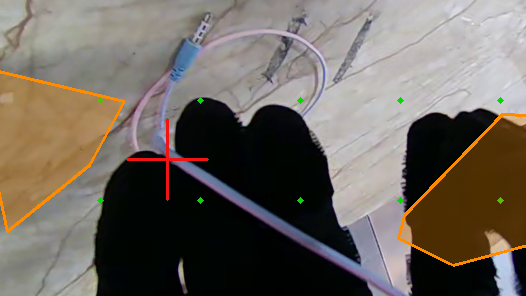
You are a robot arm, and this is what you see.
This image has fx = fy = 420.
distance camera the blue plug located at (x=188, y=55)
roughly 19cm

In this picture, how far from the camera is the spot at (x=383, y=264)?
roughly 57cm

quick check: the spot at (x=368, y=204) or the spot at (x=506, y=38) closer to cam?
the spot at (x=506, y=38)

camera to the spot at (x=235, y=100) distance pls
roughly 23cm

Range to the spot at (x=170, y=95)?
roughly 20cm

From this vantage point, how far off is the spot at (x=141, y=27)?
roughly 17cm

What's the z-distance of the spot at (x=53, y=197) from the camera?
roughly 22cm

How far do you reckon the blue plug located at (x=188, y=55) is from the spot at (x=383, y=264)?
roughly 48cm

